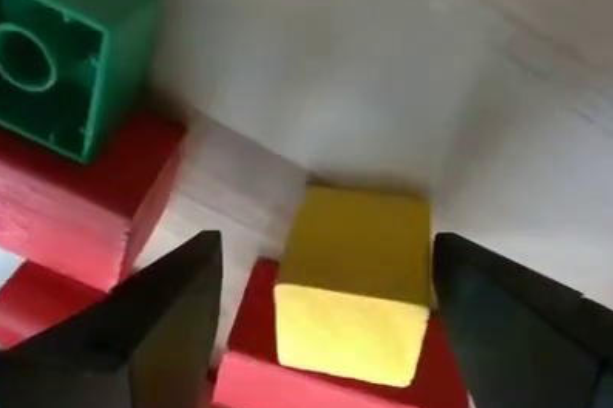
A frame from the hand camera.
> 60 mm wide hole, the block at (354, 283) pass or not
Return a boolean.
true
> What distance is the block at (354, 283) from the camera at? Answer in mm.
roughly 94 mm
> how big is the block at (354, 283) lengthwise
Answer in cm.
roughly 4 cm
